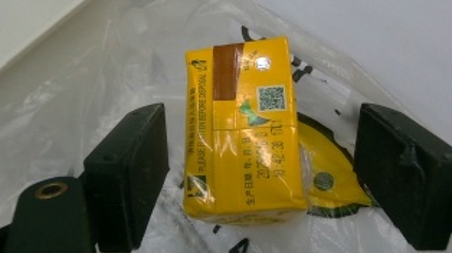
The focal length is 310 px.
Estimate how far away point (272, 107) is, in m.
0.107
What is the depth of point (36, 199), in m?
0.063
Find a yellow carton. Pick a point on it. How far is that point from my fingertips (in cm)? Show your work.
Where the fingertips would meet: at (268, 133), depth ≈ 11.2 cm
Yellow carton: at (243, 176), depth ≈ 8.5 cm
Forward = object depth - fingertip depth = 8.5 - 11.2 = -2.7 cm
Right of the fingertips ≈ -0.9 cm
Down from the fingertips ≈ 1.0 cm
Distance = sqrt(forward^2 + right^2 + down^2) = sqrt((-2.7)^2 + (-0.9)^2 + 1.0^2) = 3.0 cm
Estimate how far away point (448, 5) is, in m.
0.236
